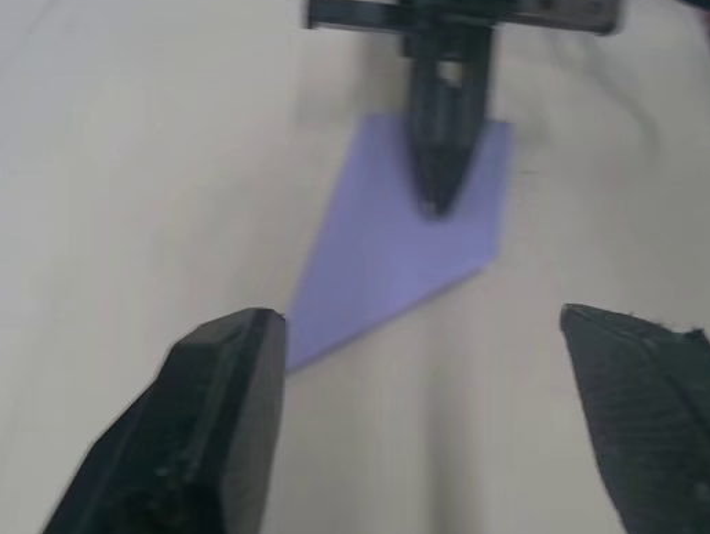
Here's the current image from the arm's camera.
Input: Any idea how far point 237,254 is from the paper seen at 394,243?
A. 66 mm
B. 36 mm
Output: A. 66 mm
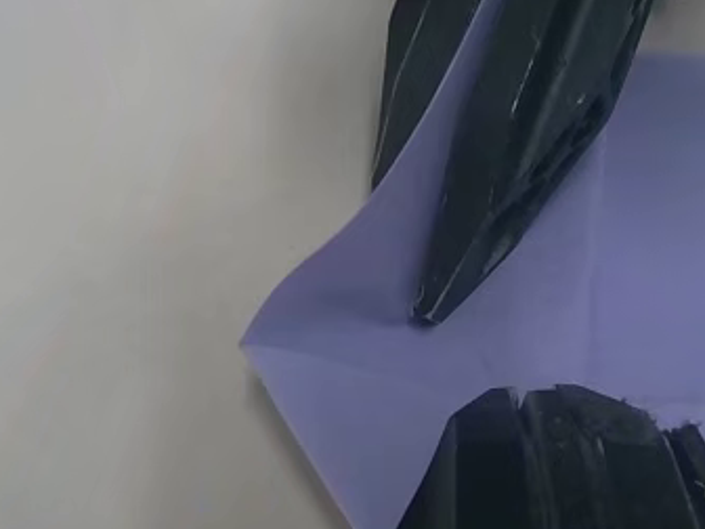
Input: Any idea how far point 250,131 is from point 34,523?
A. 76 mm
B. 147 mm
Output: A. 76 mm
